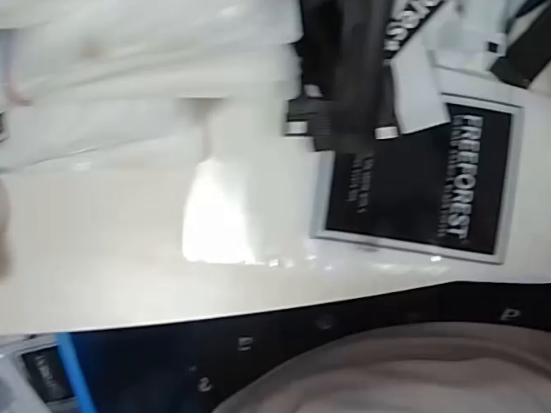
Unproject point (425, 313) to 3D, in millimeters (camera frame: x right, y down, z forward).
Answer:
(120, 85, 391)

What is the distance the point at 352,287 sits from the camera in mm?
281

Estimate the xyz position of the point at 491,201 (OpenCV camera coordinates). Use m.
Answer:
(0.114, -0.003, 0.254)

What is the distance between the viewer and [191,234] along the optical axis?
0.971 feet

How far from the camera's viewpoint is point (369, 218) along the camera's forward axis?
0.273 m

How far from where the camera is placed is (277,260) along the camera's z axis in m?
0.288

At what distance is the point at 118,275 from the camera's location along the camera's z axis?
0.307m

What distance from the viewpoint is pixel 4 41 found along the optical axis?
0.205m

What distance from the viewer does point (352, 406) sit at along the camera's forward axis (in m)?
0.318

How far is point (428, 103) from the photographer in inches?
10.00

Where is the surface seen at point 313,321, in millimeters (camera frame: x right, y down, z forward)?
(31, 94, 414)

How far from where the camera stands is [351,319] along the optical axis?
0.404m
